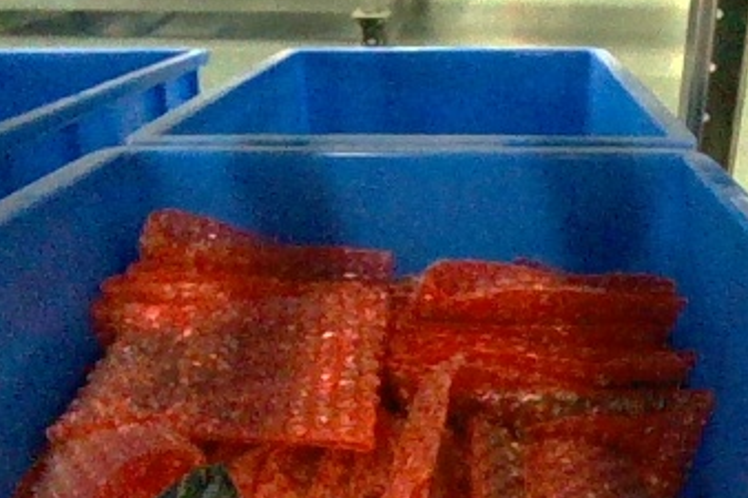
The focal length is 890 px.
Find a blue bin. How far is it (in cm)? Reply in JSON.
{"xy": [399, 96], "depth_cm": 95.4}
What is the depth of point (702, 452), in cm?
41.9
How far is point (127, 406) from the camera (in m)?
0.375
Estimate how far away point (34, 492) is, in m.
0.382
